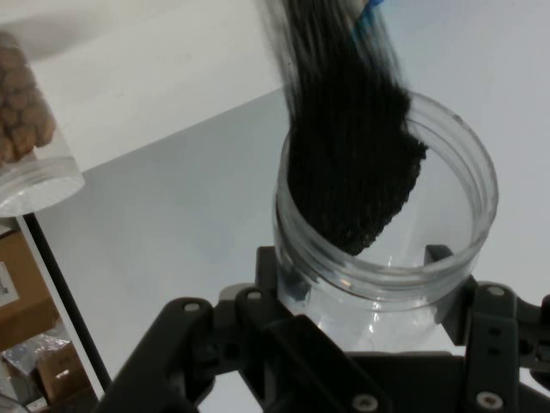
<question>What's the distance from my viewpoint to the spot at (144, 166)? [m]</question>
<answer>Roughly 0.994 meters</answer>
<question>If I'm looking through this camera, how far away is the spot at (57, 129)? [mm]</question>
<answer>Roughly 387 millimeters</answer>
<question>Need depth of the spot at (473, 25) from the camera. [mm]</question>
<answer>Roughly 768 millimeters</answer>
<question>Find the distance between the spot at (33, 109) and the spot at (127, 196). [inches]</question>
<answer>Roughly 25.6 inches</answer>
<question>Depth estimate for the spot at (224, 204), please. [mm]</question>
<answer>Roughly 964 millimeters</answer>
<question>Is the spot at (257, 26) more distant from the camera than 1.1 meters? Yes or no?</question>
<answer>No</answer>
